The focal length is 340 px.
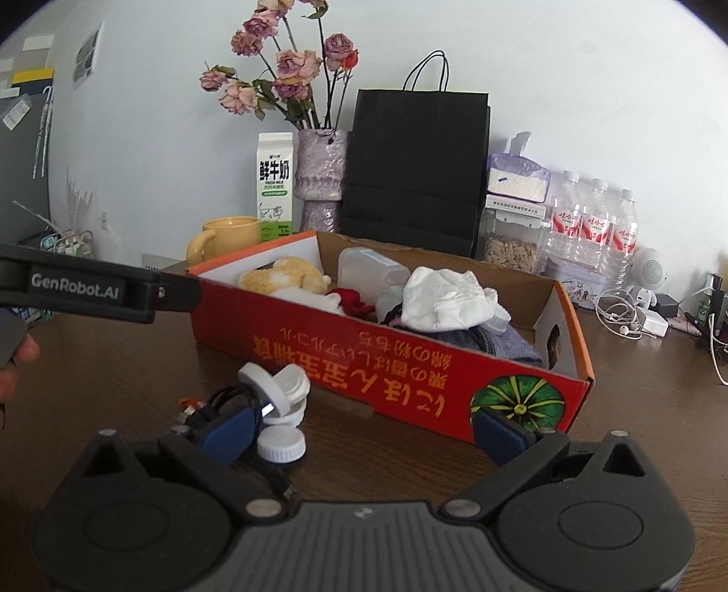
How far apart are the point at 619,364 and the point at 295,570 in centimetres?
42.7

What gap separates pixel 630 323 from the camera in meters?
0.42

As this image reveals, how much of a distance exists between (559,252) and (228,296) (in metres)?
0.56

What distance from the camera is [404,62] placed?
544mm

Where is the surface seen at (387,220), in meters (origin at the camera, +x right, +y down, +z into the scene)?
(0.042, -0.198, 0.599)

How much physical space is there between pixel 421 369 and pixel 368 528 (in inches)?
6.17

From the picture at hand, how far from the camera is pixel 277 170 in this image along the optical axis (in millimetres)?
591

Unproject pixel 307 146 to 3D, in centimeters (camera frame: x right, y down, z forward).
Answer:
(-11.1, -35.4, 58.5)

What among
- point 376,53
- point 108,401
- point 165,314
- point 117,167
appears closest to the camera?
point 108,401

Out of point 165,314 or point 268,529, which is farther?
point 165,314

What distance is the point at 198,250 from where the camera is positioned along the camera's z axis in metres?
0.42

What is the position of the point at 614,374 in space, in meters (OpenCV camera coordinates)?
(0.282, 0.051, 0.304)

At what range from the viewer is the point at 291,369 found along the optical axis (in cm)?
23.0

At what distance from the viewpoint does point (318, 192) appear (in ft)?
2.04

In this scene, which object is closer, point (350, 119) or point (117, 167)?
point (350, 119)

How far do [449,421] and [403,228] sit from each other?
449 mm

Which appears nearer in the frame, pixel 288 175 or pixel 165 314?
pixel 165 314

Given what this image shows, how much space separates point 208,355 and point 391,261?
0.21 metres

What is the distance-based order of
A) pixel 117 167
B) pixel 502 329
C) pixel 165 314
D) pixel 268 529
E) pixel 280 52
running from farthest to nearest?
1. pixel 117 167
2. pixel 280 52
3. pixel 165 314
4. pixel 502 329
5. pixel 268 529

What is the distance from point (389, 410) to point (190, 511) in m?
0.19

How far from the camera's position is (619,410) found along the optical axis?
0.25 metres

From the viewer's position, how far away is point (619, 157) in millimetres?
451

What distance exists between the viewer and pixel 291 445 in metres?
0.18
